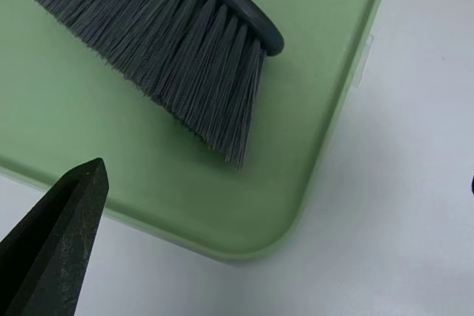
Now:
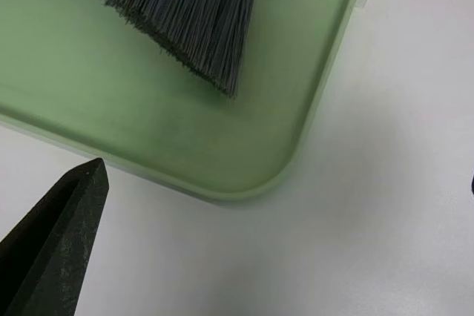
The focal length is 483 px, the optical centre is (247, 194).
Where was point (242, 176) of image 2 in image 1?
[248, 237]
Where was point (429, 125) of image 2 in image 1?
[418, 194]
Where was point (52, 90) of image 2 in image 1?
[73, 155]
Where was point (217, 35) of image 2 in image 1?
[229, 116]
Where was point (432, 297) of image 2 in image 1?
out of view
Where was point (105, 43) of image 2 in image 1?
[124, 113]
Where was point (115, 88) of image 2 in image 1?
[132, 155]
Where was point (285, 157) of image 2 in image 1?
[288, 221]
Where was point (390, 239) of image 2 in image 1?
[383, 297]
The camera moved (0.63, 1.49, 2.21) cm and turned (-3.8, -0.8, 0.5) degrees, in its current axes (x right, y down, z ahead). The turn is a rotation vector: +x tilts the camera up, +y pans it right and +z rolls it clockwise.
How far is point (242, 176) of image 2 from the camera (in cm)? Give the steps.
Same point in image 1: (248, 237)
Lens distortion: small
Without the rotation = (248, 237) rotated by (3.8, 0.8, -0.5) degrees = (255, 205)
Disparity in y = 205 − 176 = 29 px
Pixels from centre = 205 − 194 = 11 px
Depth = (focal length × move down − pixels from centre × move ahead) ÷ disparity = (483 × 1.49 − 11 × 2.21) ÷ 29 = (719.67 − 24.31) ÷ 29 = 695.36 ÷ 29 = 24.0 cm
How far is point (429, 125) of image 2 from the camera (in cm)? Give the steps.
Same point in image 1: (418, 194)
Lens distortion: small
Without the rotation = (418, 194) rotated by (3.8, 0.8, -0.5) degrees = (426, 160)
Disparity in y = 160 − 125 = 35 px
Pixels from centre = 160 − 194 = -34 px
Depth = (focal length × move down − pixels from centre × move ahead) ÷ disparity = (483 × 1.49 − (-34) × 2.21) ÷ 35 = (719.67 − (-75.14)) ÷ 35 = 794.81 ÷ 35 = 22.7 cm
